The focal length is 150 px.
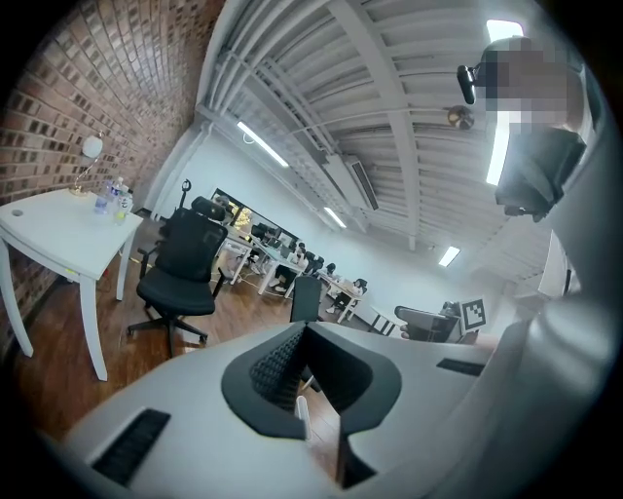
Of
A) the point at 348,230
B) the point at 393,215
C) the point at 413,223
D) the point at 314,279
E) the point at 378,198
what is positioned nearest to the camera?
the point at 314,279

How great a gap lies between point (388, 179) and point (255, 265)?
353.9cm

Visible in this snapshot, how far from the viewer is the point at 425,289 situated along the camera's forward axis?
337.2 centimetres

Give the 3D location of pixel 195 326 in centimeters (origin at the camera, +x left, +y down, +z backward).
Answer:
(105.8, 77.7, -109.1)

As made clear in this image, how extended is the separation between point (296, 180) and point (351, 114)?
2634mm

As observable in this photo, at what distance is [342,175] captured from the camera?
8.329 feet

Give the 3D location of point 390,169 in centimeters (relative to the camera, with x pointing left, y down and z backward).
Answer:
(-142.8, -127.8, -212.3)

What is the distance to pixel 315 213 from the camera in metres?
5.151

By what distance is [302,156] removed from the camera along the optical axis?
320.7 cm

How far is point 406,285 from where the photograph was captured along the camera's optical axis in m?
3.727

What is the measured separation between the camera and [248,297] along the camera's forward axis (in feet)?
7.309

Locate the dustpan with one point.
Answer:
[303,416]

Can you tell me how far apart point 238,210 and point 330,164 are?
2785mm

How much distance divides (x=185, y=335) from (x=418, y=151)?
3.298 meters

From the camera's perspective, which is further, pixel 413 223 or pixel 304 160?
pixel 304 160

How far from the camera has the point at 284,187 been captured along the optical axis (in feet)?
14.565

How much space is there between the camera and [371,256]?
4508 millimetres

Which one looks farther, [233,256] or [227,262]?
[233,256]
